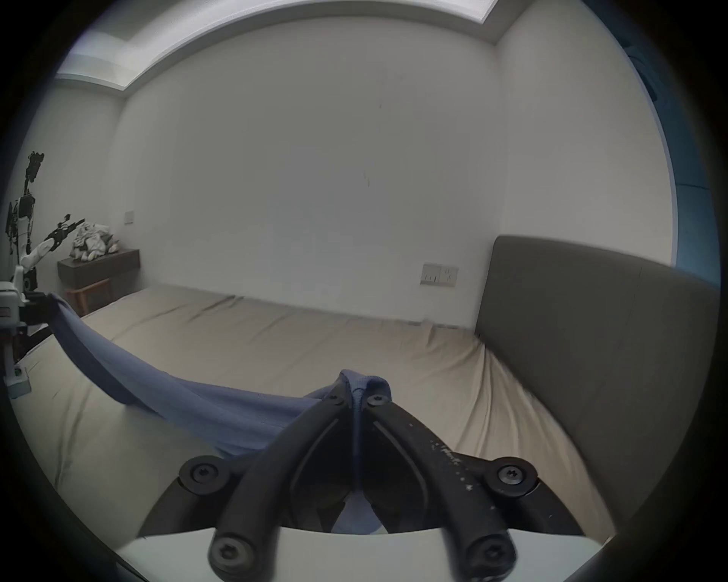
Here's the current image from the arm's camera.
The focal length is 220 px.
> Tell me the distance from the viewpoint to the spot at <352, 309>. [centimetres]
About 103.6 cm.
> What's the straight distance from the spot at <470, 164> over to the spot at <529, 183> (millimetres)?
They're about 294 mm apart.
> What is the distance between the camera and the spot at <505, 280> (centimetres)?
It's about 76.9 cm away.
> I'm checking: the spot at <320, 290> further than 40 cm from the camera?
Yes
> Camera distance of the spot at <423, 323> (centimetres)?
I'd say 102.8 cm.
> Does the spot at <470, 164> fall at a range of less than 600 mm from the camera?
No
